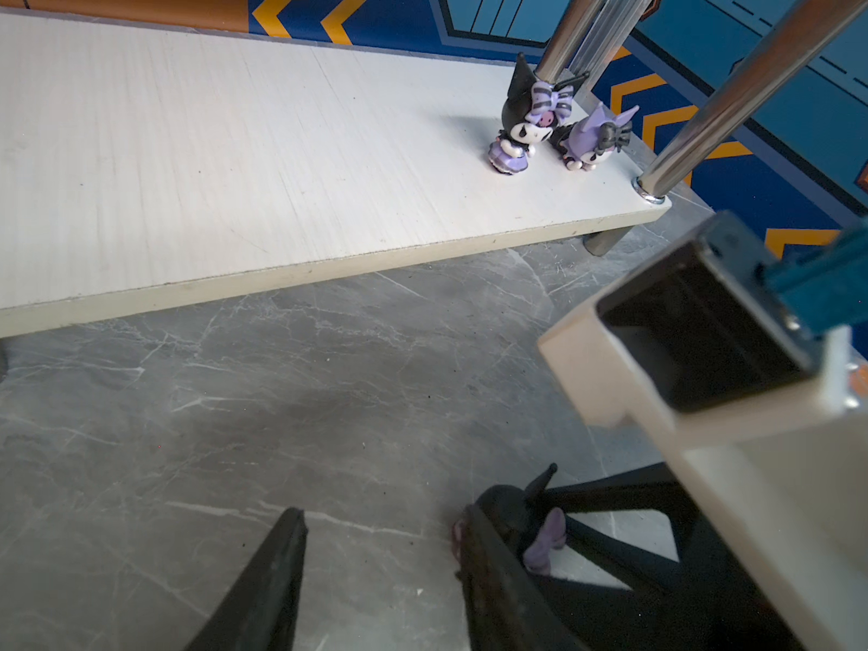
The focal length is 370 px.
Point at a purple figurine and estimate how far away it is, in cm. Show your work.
Location: (586, 141)
Opposite edges: (589, 115), (611, 151)
Size in the image = sqrt((611 - 589)^2 + (151 - 115)^2) = 42 px
Physical size ≈ 3.0 cm
Distance = focal length * physical size / size in the image = 370 * 3.0 / 42 = 26.4 cm
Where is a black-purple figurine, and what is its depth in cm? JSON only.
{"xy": [535, 112], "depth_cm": 22.2}
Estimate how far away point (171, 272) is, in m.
0.155
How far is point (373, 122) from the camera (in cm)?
25.6
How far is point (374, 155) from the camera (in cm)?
23.6
